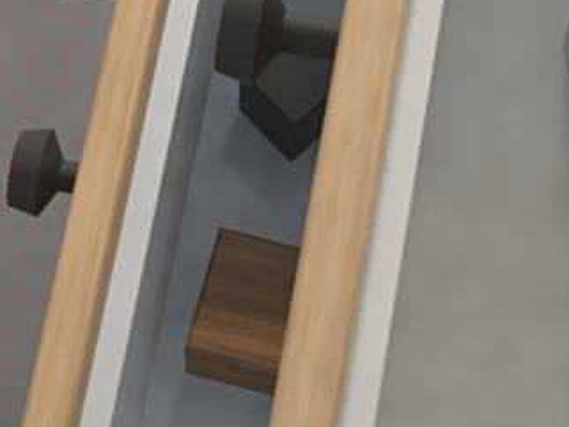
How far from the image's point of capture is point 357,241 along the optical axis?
1.240 ft

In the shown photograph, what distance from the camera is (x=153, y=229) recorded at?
57.8cm

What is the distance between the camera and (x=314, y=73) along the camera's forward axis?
2.168ft

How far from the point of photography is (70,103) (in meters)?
0.879

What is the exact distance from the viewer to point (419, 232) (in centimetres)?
52.7

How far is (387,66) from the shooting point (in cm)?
38.8

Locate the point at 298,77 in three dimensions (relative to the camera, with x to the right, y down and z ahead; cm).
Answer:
(0.5, -4.5, 66.0)

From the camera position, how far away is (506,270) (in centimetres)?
52.5

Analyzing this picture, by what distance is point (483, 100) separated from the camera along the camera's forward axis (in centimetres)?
53.8

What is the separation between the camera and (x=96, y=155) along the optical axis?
546mm
